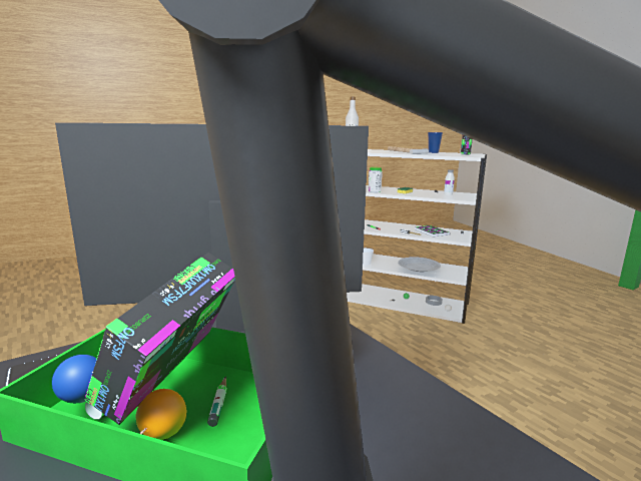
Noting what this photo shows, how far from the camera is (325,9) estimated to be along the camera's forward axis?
0.697 ft

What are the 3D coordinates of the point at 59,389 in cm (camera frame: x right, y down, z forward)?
(-35.6, 20.3, 56.8)

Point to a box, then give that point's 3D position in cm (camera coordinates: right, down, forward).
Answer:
(156, 337), at (-19.1, 11.2, 48.5)

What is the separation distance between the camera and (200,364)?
0.756 m

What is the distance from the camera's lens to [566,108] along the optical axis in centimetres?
23.0

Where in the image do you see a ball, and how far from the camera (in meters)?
(73, 378), 0.569 meters

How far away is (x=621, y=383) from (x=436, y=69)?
2.148 metres

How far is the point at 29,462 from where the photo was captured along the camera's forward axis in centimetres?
54.1

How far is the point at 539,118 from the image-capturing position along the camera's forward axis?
234 millimetres

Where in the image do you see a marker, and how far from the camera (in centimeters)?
(217, 404), 62.9 centimeters

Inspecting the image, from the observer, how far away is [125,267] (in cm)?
81.2

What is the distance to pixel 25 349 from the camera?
2023 mm

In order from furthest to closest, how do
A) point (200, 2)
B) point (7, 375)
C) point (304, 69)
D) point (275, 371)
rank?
point (7, 375), point (275, 371), point (304, 69), point (200, 2)

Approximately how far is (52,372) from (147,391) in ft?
0.616

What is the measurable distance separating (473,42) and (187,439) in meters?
0.587

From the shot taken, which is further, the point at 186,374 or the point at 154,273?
the point at 154,273

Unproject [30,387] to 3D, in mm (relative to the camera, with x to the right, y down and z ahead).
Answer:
(-420, 212, 603)

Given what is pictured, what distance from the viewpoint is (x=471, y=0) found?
0.716 feet

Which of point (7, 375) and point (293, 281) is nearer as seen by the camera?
point (293, 281)

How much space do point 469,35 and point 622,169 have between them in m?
0.126
